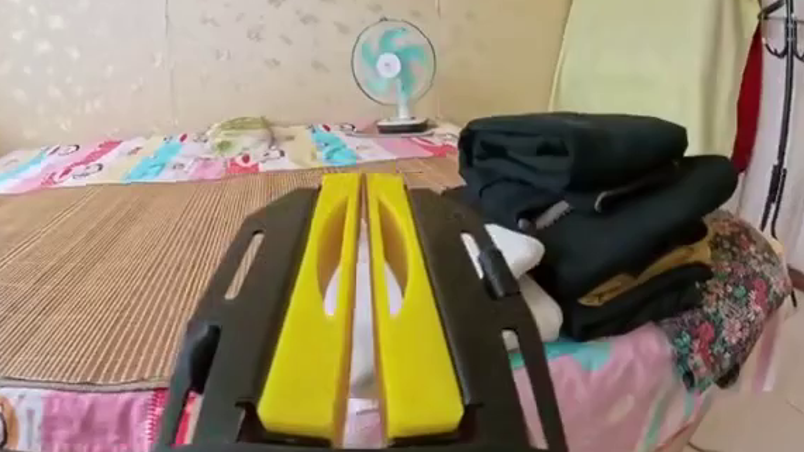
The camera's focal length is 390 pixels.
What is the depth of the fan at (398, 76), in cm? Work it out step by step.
Actual span ≈ 37.3 cm
Edge pixels: (354, 76), (434, 76)
Span in the image = 434 − 354 = 80 px
Distance from the camera = focal length × actual span / span in the image = 390 × 37.3 / 80 = 181.8 cm
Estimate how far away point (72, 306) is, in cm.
50.9
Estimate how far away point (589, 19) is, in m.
1.82
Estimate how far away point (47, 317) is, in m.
0.47
